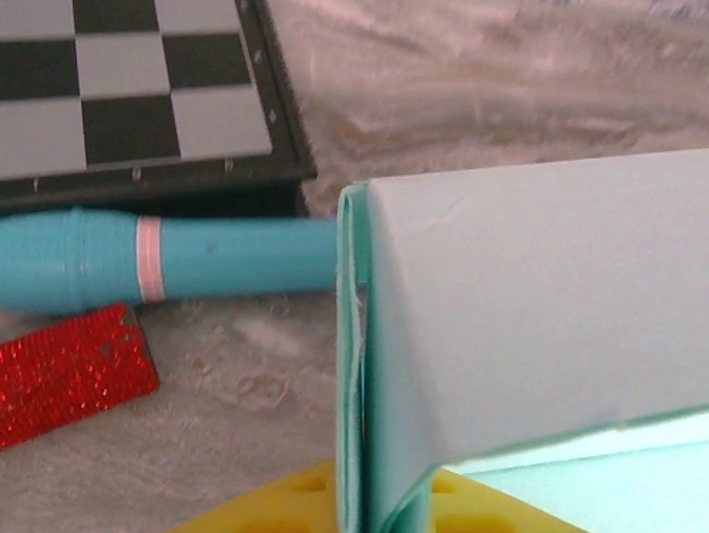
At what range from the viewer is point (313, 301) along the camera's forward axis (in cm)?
27.5

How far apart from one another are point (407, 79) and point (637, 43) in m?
0.198

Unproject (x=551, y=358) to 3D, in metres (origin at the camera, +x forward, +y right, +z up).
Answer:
(0.054, 0.019, -0.009)

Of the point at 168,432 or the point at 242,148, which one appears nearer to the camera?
the point at 168,432

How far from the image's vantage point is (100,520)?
215 mm

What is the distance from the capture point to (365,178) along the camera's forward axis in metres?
0.317

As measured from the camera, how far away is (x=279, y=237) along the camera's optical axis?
0.821ft

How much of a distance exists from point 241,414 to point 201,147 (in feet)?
0.397

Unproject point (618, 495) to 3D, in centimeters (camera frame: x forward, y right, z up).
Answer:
(12.9, 6.3, -5.4)

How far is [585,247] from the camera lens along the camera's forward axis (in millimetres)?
61

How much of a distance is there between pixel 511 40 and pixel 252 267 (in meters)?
0.271

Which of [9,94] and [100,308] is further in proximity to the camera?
[9,94]

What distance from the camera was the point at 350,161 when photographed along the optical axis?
0.321 metres

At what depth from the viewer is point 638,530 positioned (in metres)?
0.129

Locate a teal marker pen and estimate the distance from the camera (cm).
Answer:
(143, 255), 22.9 cm

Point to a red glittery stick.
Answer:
(22,391)

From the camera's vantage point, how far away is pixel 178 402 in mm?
241

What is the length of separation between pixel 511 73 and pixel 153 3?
0.229m

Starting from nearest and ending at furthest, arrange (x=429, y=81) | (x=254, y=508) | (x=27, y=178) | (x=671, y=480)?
(x=254, y=508), (x=671, y=480), (x=27, y=178), (x=429, y=81)
